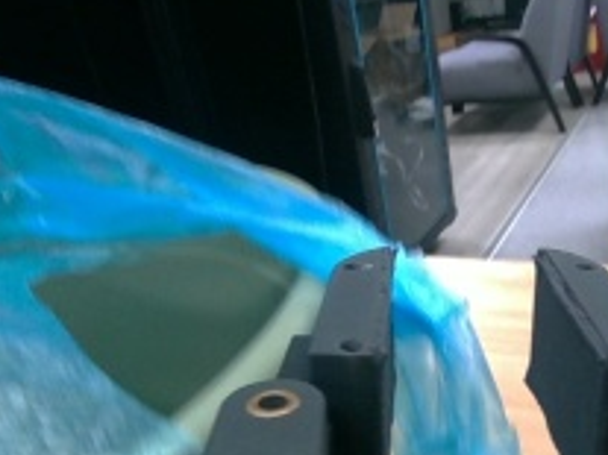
the grey chair at (533, 30) distance to camera - 314 cm.
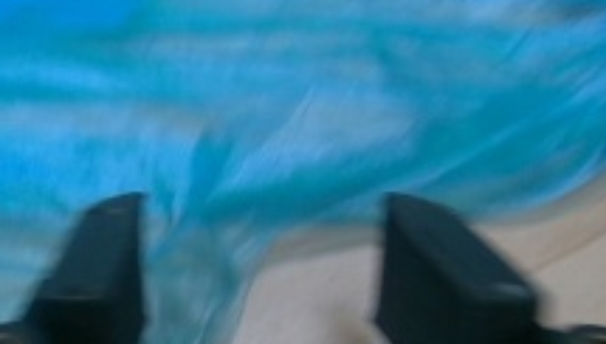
the bag at (181, 80) distance to camera - 14 cm.
